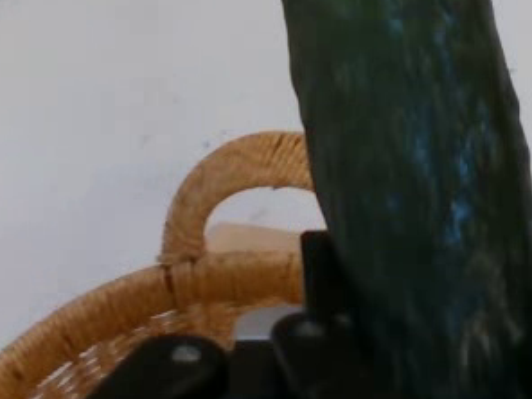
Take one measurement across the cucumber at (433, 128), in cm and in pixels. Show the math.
Physical size ≈ 3.1 cm
Edges: (309, 155), (519, 111)
Apparent size = sqrt((519 - 309)^2 + (155 - 111)^2) = 215 px
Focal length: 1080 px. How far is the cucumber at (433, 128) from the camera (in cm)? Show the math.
Depth = focal length * physical size / apparent size = 1080 * 3.1 / 215 = 15.6 cm
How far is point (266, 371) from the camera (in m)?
0.140
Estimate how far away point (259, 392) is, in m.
0.135
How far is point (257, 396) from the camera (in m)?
0.134
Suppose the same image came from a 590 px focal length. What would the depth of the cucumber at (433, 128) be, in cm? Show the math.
Depth = focal length * physical size / apparent size = 590 * 3.1 / 215 = 8.5 cm
